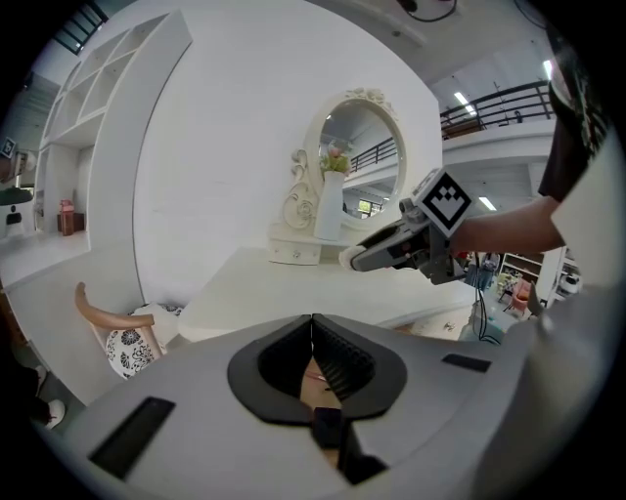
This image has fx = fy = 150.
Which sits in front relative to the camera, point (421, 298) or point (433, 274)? Point (433, 274), it seems.
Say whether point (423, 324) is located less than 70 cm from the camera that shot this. Yes.
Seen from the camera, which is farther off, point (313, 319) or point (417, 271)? My answer is point (417, 271).
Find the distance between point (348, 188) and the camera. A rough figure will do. About 62 cm from the camera.
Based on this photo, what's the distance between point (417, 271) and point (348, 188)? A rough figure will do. I get 51 cm.
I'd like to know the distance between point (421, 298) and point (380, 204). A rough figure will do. About 48 cm apart.
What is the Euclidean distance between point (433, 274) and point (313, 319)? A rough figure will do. Somewhere around 20 cm.
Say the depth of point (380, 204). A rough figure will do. Approximately 68 cm.
